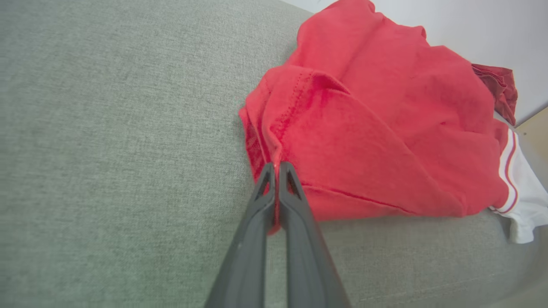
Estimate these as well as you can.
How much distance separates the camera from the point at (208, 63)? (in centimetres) 16.4
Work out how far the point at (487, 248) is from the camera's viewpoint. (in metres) 0.184
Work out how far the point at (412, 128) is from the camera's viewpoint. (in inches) 7.8
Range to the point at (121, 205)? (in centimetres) 10.1
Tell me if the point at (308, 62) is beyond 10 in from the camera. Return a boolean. False
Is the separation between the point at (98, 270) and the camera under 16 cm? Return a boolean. True
